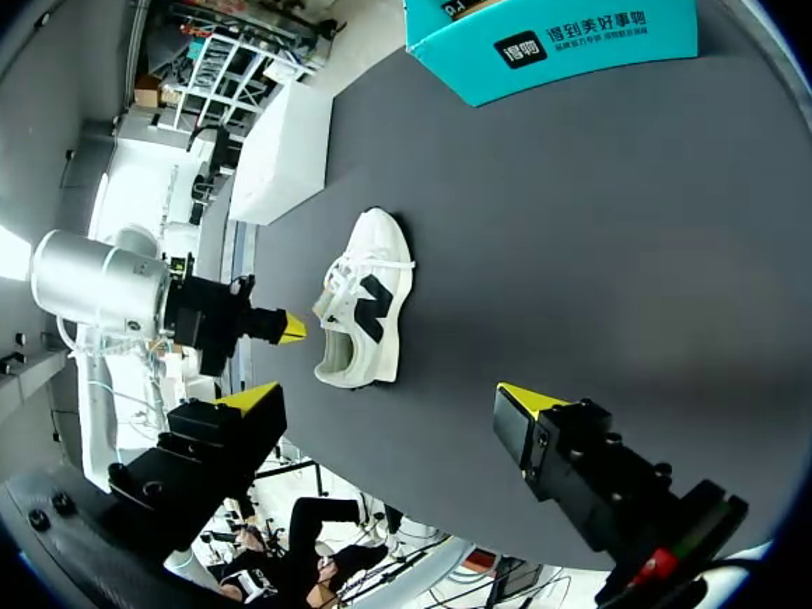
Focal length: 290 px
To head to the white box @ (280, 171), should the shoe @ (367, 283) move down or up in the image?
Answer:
up
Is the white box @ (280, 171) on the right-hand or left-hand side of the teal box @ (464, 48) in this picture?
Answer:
left
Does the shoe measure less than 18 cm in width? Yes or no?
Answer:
yes
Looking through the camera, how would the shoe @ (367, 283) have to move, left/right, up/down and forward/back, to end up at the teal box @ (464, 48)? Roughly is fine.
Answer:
right 12 cm / up 29 cm / back 17 cm
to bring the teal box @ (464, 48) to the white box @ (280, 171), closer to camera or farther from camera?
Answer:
farther
